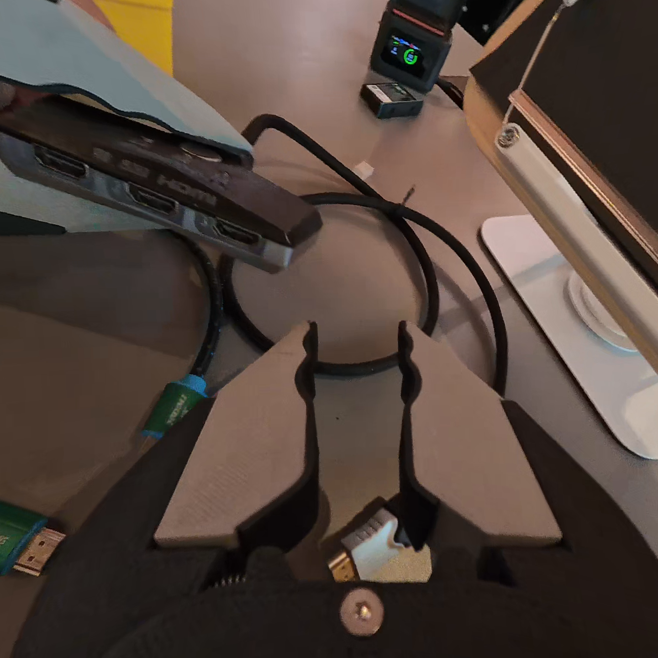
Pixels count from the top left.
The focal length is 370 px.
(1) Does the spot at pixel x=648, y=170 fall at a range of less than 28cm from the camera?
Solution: yes
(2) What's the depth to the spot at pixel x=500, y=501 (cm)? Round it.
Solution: 6cm
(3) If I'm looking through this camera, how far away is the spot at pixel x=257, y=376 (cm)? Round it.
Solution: 10cm
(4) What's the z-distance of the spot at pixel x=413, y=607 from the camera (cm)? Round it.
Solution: 5cm
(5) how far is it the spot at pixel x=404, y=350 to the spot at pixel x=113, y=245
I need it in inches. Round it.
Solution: 7in
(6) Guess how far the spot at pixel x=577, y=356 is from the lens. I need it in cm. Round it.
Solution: 26cm
